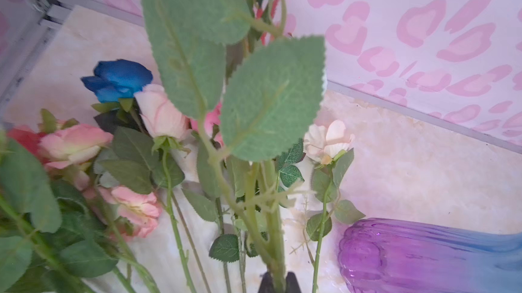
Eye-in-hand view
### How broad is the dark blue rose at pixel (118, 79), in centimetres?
Maybe 5.9 cm.

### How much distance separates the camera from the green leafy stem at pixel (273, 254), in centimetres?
Maybe 8.0 cm.

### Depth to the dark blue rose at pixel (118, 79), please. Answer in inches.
9.0 in.

